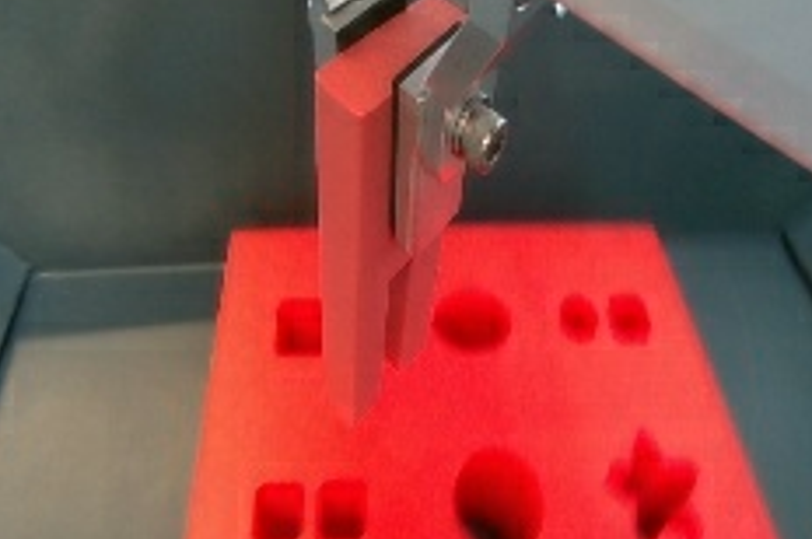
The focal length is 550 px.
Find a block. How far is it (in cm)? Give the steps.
Pixel: (561, 435)
Opposite edges: (194, 483), (754, 483)
Size in the image = 754 - 194 = 560 px
Actual size ≈ 23.0 cm
Distance from the camera = focal length * actual size / size in the image = 550 * 23.0 / 560 = 22.6 cm
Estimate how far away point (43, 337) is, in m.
0.313
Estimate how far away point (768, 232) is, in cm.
36.6
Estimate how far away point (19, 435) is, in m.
0.282
